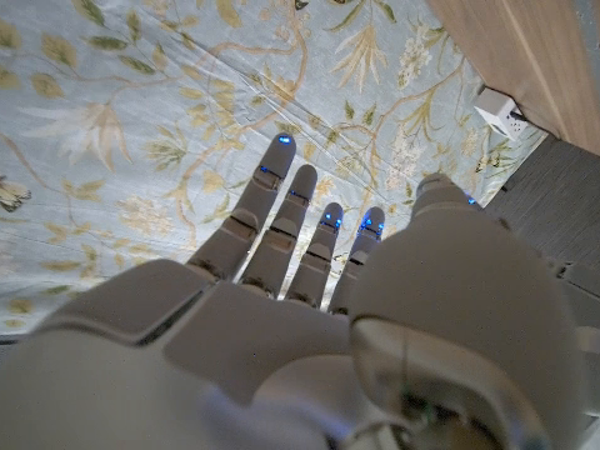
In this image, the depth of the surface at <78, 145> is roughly forty-two centimetres.
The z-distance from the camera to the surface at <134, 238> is fifty-three centimetres.
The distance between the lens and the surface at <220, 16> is forty centimetres.
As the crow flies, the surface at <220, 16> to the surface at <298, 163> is twenty-five centimetres.
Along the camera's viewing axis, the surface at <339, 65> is forty-nine centimetres out.
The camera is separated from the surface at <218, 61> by forty-two centimetres.
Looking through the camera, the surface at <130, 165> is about forty-six centimetres away.
